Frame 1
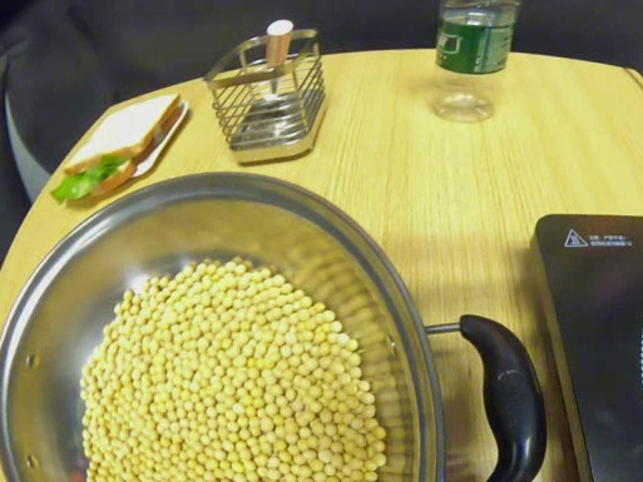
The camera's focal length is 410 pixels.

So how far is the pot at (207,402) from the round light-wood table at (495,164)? 10.3 inches
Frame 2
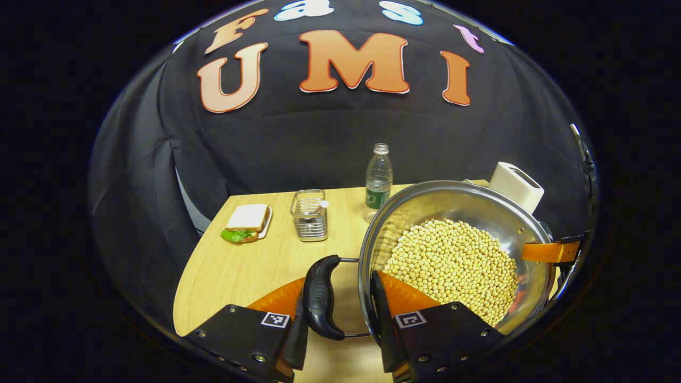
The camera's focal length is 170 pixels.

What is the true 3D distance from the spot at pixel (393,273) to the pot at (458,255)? 3.5 inches
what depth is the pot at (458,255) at 6.1 inches
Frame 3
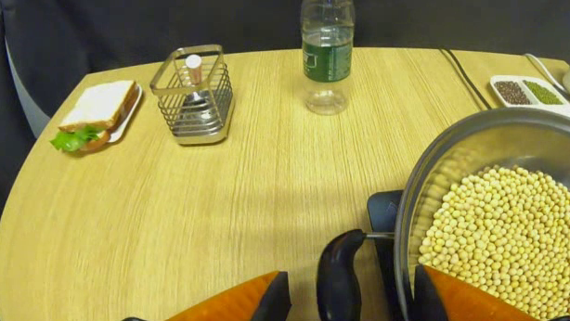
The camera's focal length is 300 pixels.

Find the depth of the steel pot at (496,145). 8.4 inches
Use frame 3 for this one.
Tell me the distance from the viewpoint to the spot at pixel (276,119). 14.4 inches
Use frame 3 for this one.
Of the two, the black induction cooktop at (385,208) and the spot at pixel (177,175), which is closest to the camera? The black induction cooktop at (385,208)
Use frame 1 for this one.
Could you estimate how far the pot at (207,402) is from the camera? 7.9 inches
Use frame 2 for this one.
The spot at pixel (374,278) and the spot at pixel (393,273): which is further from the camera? The spot at pixel (393,273)
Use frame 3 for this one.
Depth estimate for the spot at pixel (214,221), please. 11.1 inches
